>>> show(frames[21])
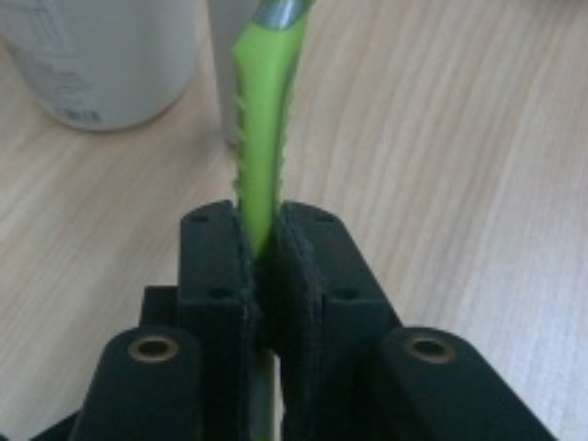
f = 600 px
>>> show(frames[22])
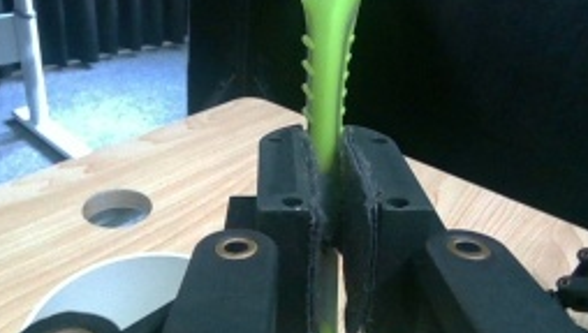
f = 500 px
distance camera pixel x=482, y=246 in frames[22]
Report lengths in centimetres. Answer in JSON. {"answer_cm": 7.5}
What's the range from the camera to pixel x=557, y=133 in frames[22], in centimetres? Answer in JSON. {"answer_cm": 82.1}
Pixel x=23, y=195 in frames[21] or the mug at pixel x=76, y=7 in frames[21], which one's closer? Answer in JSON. {"answer": "mug at pixel x=76, y=7 in frames[21]"}
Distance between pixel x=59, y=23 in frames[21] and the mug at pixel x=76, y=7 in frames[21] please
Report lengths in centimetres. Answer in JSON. {"answer_cm": 0.8}
